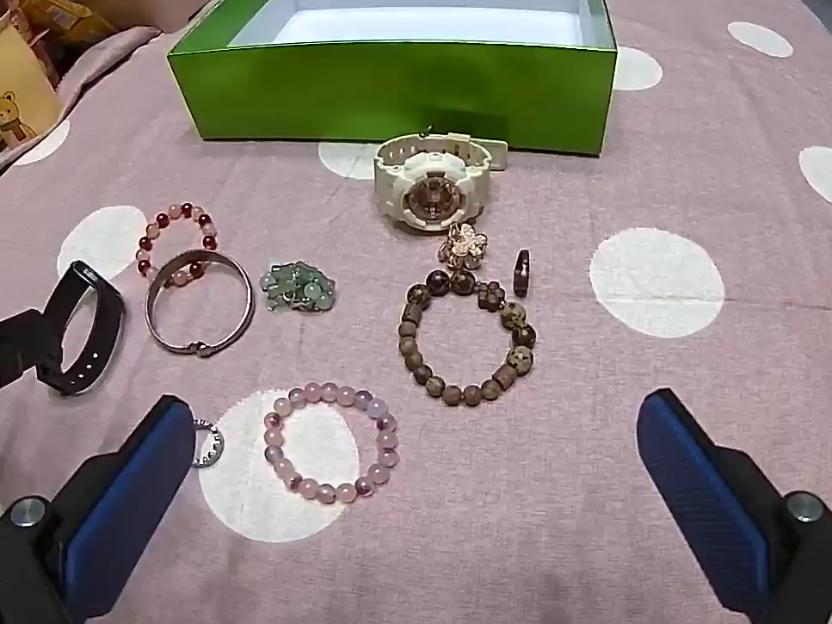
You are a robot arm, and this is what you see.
Scanning the photo from top to bottom, which of the yellow bottle at [12, 84] or the cream watch would you reach last?
(A) the cream watch
(B) the yellow bottle
(A) the cream watch

Is the yellow bottle at [12, 84] closer to the image's left edge than to its right edge?
(A) no
(B) yes
(B) yes

If I crop a thin strip at a time from the left side, which of the cream watch or the yellow bottle at [12, 84] stays in the picture longer?
(A) the cream watch
(B) the yellow bottle
(A) the cream watch

